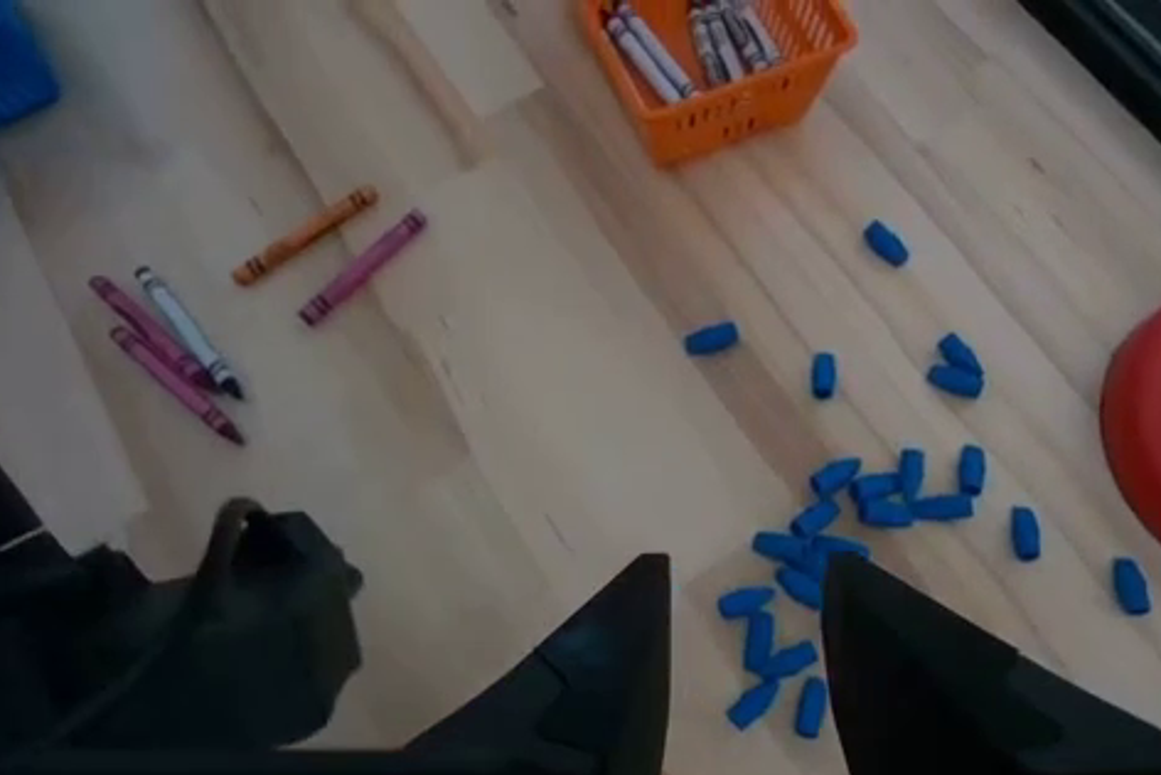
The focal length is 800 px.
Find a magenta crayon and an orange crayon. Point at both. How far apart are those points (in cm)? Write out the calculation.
Magenta crayon: at (357, 271), depth ≈ 39.5 cm
Orange crayon: at (286, 247), depth ≈ 40.0 cm
Gap across the image ≈ 4.1 cm
Depth gap = 40.0 - 39.5 = 0.5 cm
Straight-line distance = sqrt(gap across the image^2 + depth gap^2) = sqrt(4.1^2 + 0.5^2) = 4.1 cm
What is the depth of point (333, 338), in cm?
39.0
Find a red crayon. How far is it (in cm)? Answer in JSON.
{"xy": [166, 348], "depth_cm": 38.5}
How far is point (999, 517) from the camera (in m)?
0.358
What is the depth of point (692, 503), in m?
0.363
